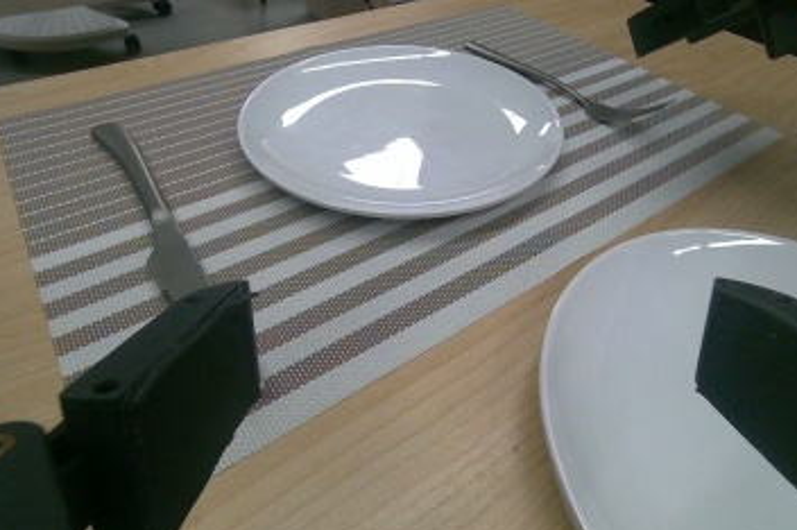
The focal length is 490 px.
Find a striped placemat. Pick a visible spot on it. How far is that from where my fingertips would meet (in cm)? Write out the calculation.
Where the fingertips would meet: at (466, 303), depth ≈ 11.4 cm
Striped placemat: at (374, 286), depth ≈ 23.4 cm
Forward = object depth - fingertip depth = 23.4 - 11.4 = 12.0 cm
Right of the fingertips ≈ -3.3 cm
Down from the fingertips ≈ 0.0 cm
Total distance = sqrt(forward^2 + right^2 + down^2) = sqrt(12.0^2 + (-3.3)^2 + 0.0^2) = 12.4 cm
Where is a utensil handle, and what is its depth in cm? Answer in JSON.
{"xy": [107, 132], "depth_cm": 30.1}
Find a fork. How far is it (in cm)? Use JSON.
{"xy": [605, 114], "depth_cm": 35.5}
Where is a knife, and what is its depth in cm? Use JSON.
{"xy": [175, 268], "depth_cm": 22.8}
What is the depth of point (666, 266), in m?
0.23
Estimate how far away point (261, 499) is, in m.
0.17
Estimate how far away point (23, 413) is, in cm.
18.2
